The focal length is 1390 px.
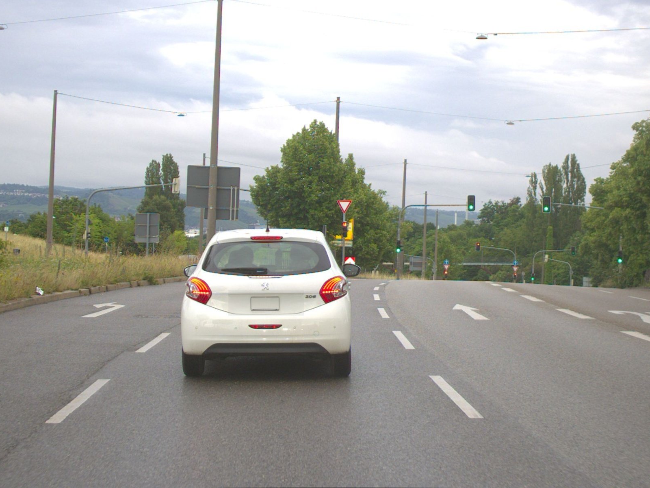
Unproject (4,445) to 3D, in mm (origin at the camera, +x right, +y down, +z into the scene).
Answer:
(-2232, 1390, 9702)

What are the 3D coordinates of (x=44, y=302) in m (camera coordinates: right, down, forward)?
(-5.30, 1.11, 26.32)

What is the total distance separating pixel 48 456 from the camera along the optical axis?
9153 millimetres

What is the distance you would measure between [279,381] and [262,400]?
1518 millimetres

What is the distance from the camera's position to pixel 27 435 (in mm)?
10023

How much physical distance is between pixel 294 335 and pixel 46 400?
2.27 meters

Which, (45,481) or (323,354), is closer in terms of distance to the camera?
(45,481)

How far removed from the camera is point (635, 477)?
865 centimetres

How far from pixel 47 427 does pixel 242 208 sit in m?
50.5

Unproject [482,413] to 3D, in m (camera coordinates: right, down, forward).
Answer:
(1.28, 1.37, 11.37)

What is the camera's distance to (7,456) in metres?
9.22

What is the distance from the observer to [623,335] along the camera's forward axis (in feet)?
65.6

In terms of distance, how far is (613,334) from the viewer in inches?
787

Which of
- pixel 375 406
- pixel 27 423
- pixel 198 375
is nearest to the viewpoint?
pixel 27 423

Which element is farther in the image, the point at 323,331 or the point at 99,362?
the point at 99,362

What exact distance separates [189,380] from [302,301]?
1.29m

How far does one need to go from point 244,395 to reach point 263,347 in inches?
18.2

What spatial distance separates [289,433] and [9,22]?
2080 cm

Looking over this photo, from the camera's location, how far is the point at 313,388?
13.2 m

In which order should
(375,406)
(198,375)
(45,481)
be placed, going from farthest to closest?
1. (198,375)
2. (375,406)
3. (45,481)

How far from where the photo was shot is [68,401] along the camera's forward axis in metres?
12.0

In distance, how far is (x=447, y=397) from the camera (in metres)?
12.3

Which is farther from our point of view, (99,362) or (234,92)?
(234,92)
